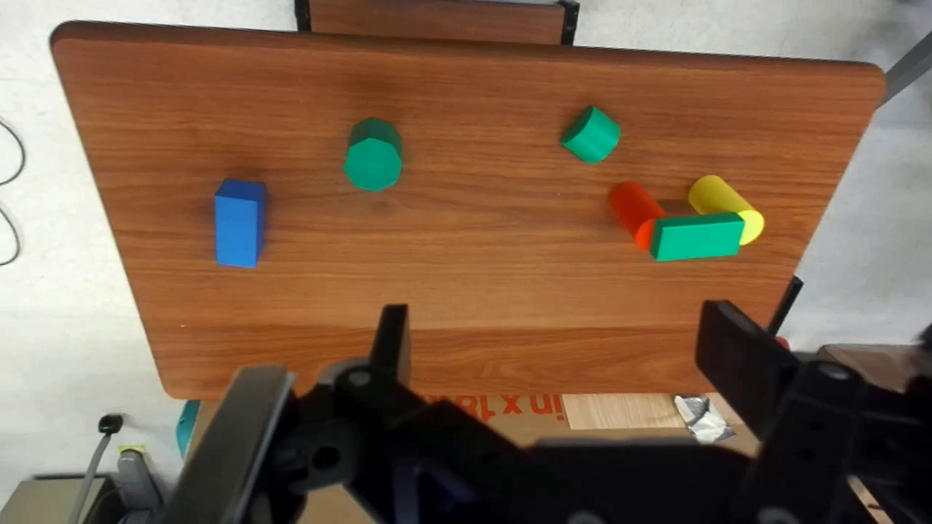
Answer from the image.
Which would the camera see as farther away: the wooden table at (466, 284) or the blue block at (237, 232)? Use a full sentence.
As for the wooden table at (466, 284) and the blue block at (237, 232), the farther away is the wooden table.
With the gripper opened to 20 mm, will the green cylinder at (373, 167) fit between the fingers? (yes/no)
no
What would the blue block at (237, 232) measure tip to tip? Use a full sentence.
From one end to the other, the blue block at (237, 232) is roughly 65 mm.
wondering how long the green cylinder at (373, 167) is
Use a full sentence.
The longest side of the green cylinder at (373, 167) is approximately 52 mm.
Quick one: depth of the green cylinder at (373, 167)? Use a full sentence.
The z-distance from the camera to the green cylinder at (373, 167) is 366 mm.
